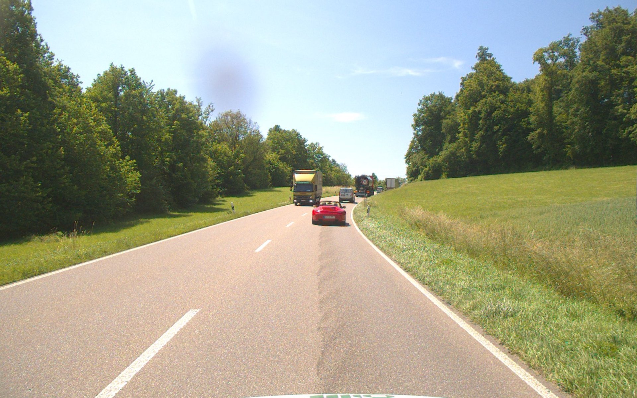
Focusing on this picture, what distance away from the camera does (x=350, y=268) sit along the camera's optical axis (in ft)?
39.2

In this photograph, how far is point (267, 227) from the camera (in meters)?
26.0

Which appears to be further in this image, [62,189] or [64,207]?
[64,207]

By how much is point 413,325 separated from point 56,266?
827 centimetres

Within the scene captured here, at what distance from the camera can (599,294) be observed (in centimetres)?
1042

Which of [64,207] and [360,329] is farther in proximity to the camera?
[64,207]

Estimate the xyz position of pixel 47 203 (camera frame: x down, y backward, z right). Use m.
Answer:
(0.48, -37.47, -19.32)

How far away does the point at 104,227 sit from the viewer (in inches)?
2010

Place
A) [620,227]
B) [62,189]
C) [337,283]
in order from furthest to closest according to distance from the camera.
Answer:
1. [62,189]
2. [620,227]
3. [337,283]

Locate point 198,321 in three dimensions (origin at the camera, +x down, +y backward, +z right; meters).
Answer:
(1.48, -6.61, -1.55)

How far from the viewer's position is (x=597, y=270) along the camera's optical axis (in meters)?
11.4

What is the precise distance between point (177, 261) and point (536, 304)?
27.5ft

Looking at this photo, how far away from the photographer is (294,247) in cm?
1666

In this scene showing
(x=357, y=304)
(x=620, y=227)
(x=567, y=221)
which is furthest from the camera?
(x=567, y=221)

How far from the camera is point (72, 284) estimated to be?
9.29 m

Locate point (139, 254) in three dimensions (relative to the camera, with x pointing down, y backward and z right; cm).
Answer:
(147, -1403, -483)

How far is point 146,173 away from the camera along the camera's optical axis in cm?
6081

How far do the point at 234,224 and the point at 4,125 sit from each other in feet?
65.3

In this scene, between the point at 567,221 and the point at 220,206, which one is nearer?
the point at 567,221

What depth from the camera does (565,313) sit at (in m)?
6.97

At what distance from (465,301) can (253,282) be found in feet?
13.0

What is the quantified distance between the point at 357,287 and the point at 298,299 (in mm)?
1556

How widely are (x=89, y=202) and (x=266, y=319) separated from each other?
46914 mm
